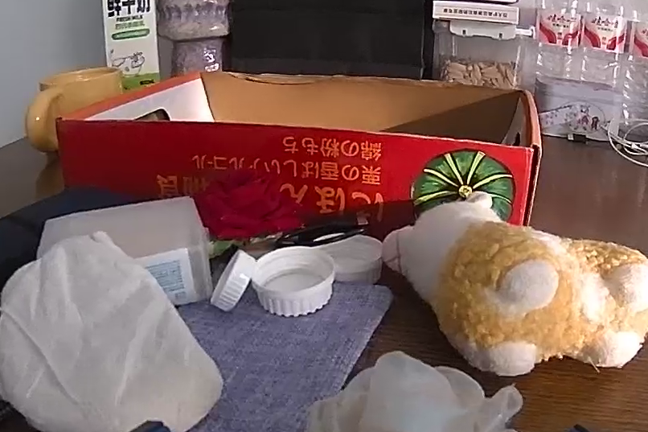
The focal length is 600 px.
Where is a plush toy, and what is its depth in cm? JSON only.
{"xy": [514, 295], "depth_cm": 22.1}
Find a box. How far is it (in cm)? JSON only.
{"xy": [390, 150], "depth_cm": 33.2}
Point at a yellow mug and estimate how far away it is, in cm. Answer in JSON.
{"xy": [77, 88], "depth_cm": 53.9}
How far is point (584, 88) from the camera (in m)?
0.644
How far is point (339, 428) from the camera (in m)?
0.154
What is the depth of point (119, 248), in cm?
24.6
